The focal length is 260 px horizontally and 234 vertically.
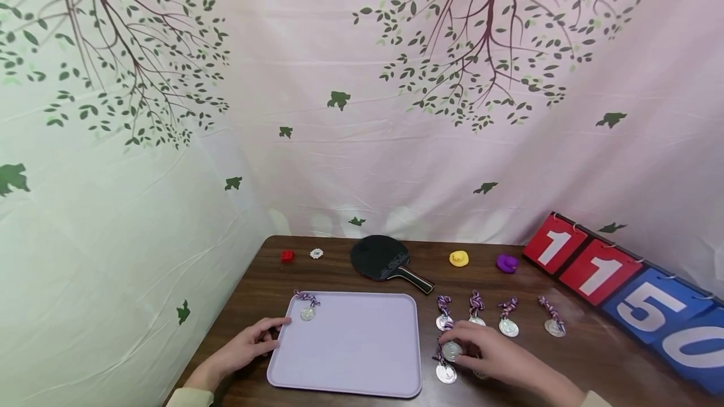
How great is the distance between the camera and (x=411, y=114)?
1.670 feet

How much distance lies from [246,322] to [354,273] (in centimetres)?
28.7

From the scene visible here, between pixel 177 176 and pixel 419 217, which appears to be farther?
pixel 419 217

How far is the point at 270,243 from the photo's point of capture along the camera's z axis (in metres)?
0.847

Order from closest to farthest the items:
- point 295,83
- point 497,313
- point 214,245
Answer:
1. point 295,83
2. point 497,313
3. point 214,245

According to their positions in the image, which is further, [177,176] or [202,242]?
[202,242]

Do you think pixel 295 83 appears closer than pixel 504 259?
Yes

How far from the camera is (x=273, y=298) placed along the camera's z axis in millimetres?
652

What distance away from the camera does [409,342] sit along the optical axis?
535 mm

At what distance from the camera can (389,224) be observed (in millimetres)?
745

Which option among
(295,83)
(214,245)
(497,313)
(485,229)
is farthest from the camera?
(485,229)

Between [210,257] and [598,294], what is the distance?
0.864 meters

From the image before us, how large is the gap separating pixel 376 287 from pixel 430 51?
0.560 metres

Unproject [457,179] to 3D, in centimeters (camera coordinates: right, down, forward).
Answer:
(22.5, -5.8, 58.6)

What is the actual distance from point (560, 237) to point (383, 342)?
46.9 centimetres

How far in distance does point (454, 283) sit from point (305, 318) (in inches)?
14.45

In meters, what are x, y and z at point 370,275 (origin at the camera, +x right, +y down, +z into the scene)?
(0.033, 0.208, 0.679)

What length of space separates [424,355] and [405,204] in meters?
0.371

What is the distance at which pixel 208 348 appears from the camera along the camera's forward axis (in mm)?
571

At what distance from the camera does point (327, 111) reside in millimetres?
518

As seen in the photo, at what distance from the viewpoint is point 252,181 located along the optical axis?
702 mm

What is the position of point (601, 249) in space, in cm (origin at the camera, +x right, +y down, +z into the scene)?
(48.9, 10.2, 52.4)

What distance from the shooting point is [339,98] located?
495 mm
